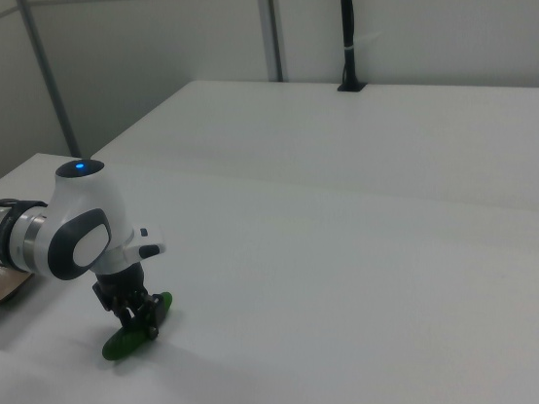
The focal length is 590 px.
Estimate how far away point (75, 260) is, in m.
0.808
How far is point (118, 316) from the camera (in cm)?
105.3
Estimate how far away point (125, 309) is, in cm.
106.4
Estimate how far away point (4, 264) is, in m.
0.858
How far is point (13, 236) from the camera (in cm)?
81.8
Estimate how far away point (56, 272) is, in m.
0.804
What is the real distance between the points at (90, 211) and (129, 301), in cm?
21.6
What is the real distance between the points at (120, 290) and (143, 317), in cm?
7.9
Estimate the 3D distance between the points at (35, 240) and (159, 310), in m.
0.268
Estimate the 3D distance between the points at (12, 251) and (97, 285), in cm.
23.3
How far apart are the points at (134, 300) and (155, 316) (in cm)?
4.4
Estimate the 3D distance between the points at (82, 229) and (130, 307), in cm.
23.1
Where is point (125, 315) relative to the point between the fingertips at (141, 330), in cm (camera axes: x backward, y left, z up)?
-0.2, 3.0, 2.6
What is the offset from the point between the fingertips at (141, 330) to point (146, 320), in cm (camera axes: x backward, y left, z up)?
5.8, -1.7, 2.9
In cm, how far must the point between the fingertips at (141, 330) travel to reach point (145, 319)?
6.7
